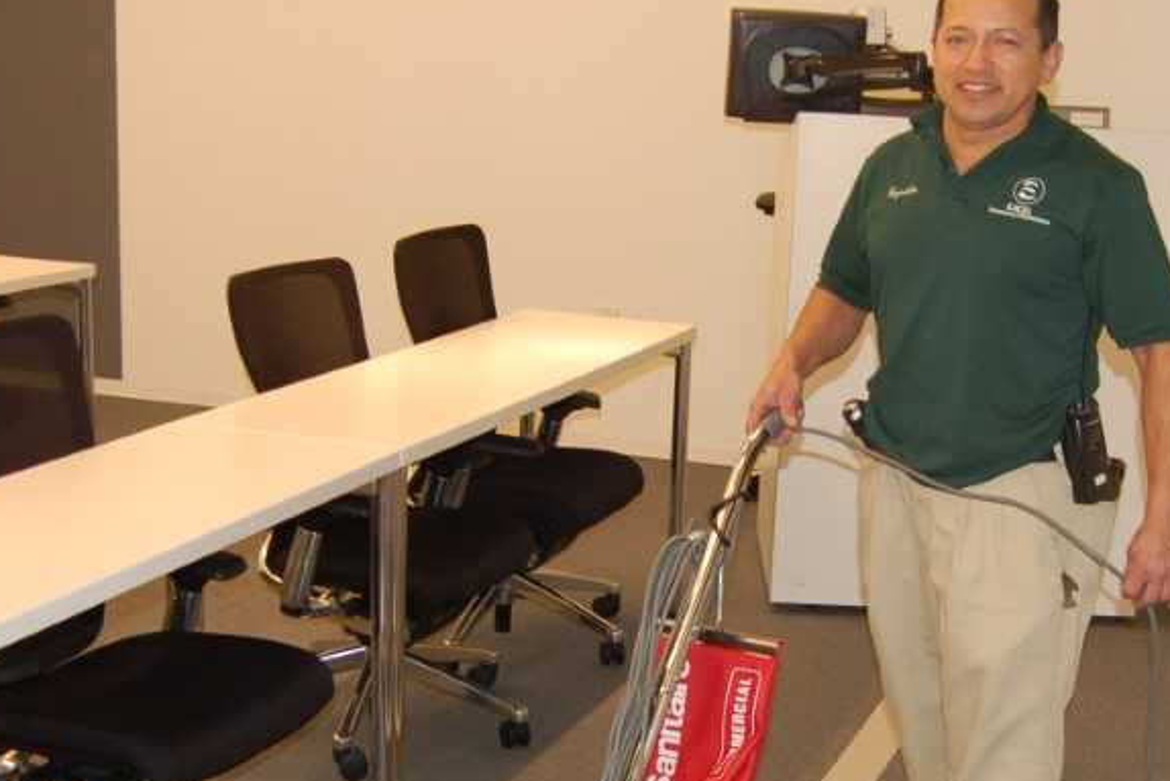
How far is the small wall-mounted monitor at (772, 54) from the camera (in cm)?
511.3
